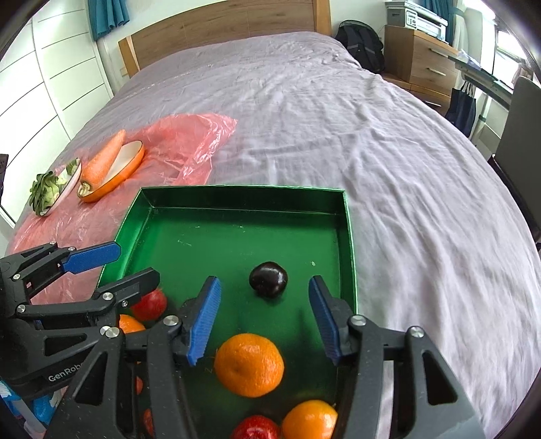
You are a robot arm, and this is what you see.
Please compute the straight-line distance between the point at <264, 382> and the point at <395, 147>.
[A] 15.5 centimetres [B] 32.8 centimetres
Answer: B
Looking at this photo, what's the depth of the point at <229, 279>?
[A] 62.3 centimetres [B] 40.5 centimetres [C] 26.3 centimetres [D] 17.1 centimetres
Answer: D
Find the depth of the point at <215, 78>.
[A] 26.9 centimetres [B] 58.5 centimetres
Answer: B
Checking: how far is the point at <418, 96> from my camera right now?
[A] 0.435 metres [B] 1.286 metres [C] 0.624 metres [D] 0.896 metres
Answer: D
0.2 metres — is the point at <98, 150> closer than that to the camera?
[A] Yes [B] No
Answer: B
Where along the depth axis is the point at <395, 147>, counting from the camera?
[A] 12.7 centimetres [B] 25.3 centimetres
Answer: B
